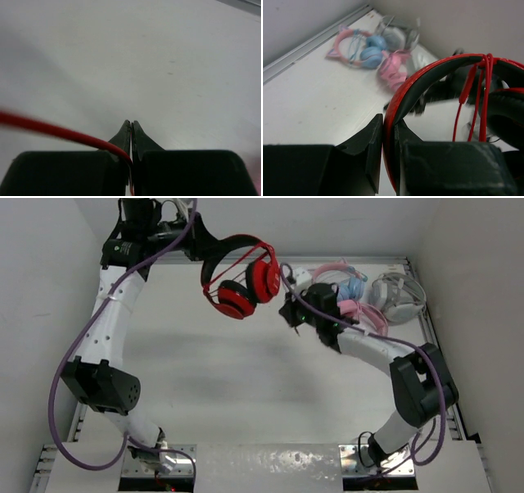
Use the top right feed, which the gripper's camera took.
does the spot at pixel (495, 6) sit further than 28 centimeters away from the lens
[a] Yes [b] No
a
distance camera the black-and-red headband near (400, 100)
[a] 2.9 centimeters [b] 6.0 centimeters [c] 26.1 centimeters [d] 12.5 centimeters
d
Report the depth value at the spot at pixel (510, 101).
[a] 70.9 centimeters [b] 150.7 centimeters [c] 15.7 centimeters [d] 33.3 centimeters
c
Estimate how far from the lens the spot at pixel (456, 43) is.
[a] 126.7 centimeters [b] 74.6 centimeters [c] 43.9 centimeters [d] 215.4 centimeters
b
